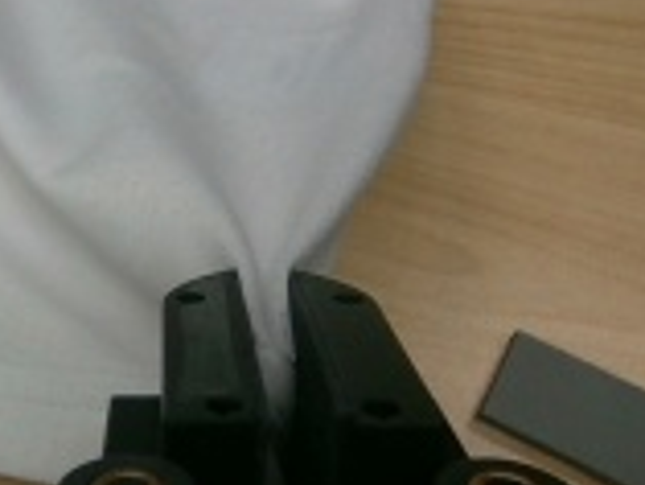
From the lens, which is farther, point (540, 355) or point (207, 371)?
point (540, 355)

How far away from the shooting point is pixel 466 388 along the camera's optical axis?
174 millimetres

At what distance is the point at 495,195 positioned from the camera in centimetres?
20.1

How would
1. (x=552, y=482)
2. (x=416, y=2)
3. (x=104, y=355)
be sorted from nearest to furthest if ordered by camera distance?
1. (x=552, y=482)
2. (x=104, y=355)
3. (x=416, y=2)

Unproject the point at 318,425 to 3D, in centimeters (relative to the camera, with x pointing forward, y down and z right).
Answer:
(8.3, 1.7, -0.1)

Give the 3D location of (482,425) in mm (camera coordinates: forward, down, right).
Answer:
(169, 34, 29)

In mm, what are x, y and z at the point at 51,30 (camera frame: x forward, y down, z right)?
(181, -44, -56)

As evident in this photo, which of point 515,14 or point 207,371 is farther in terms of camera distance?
point 515,14

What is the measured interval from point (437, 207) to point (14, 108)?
0.295 ft

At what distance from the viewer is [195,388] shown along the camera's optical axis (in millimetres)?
81

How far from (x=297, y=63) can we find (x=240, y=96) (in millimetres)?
14

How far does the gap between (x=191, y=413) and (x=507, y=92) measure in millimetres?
159

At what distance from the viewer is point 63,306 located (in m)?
0.159

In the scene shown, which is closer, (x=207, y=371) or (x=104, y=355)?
(x=207, y=371)

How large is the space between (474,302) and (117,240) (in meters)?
0.073

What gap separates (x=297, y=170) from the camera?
160 millimetres

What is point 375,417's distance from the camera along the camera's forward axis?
0.081 metres

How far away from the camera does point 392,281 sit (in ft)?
0.607

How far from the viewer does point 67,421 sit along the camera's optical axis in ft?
0.501

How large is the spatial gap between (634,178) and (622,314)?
0.116 ft

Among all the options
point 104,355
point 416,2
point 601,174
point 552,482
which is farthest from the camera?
point 601,174

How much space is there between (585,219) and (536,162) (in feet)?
0.056

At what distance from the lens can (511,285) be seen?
0.618 ft
